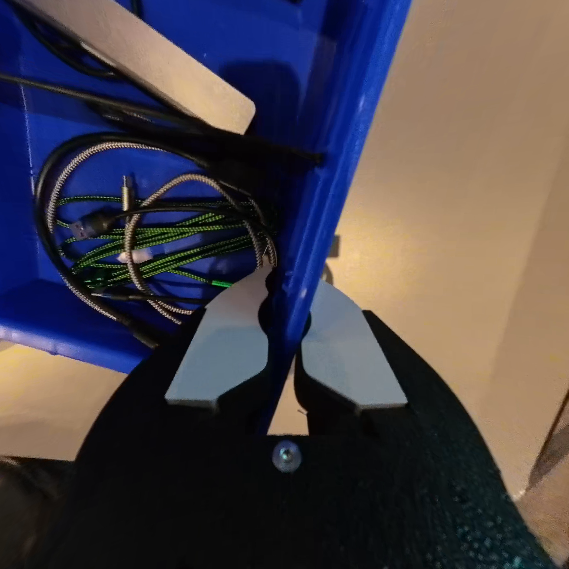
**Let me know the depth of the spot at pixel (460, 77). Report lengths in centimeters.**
13.5

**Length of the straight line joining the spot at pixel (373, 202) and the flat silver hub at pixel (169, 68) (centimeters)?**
13.7

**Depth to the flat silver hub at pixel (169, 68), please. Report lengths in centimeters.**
13.1

